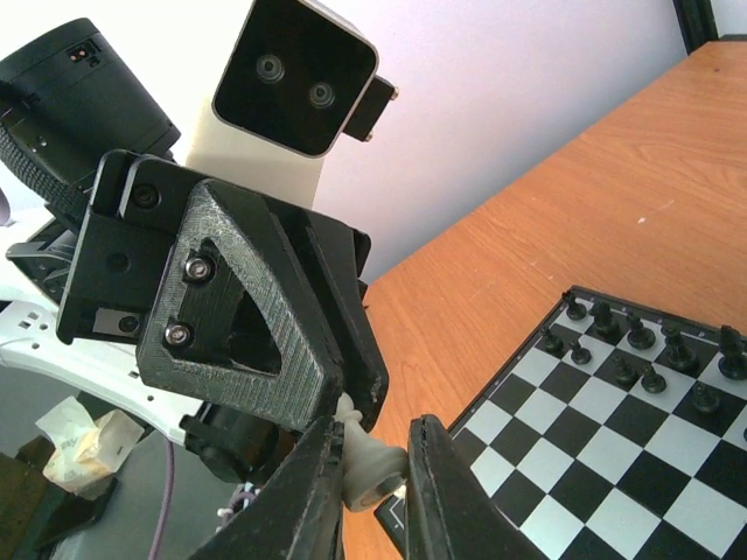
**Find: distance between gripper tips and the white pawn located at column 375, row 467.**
0.4 inches

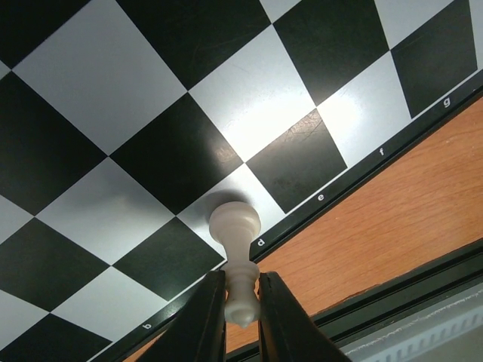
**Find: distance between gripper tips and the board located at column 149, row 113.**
2.5 inches

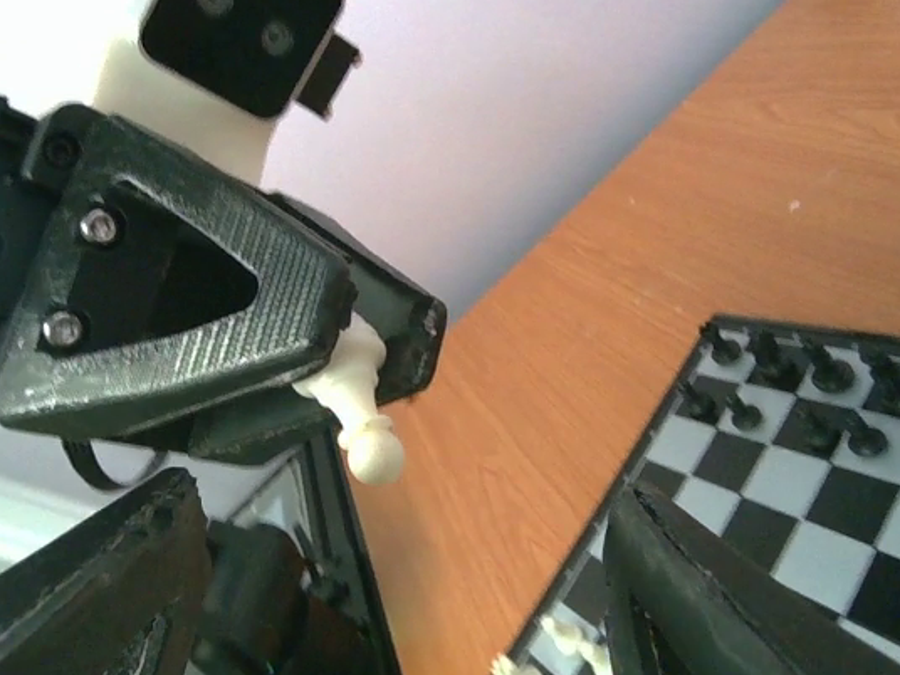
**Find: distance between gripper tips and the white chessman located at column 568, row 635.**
12.1 inches

